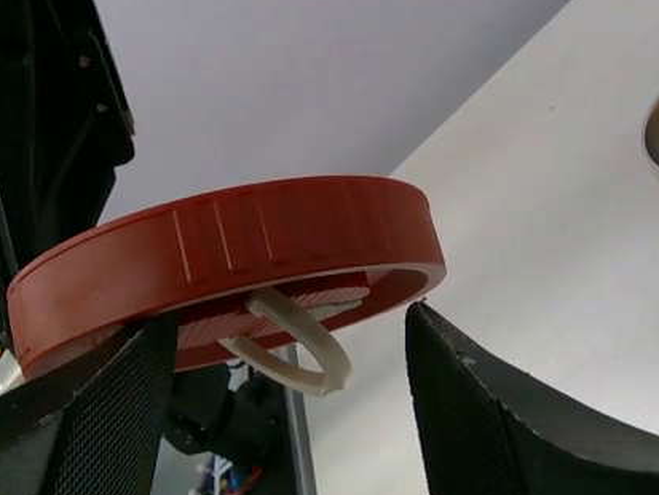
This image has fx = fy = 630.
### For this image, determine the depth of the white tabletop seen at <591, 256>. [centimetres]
In camera coordinates, the white tabletop seen at <591, 256> has a depth of 47.4cm.

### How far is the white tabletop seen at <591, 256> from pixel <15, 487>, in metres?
Going straight from the white tabletop seen at <591, 256> to pixel <15, 487> covers 0.470m.

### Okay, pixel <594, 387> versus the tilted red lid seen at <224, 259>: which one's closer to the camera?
When pixel <594, 387> and the tilted red lid seen at <224, 259> are compared by distance to the camera, the closer is the tilted red lid seen at <224, 259>.

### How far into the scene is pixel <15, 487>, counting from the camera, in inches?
Pixel <15, 487> sits 2.5in from the camera.

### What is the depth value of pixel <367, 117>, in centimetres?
The distance between the lens and pixel <367, 117> is 79.5cm.

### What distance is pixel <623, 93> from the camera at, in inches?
Pixel <623, 93> lies at roughly 21.4in from the camera.

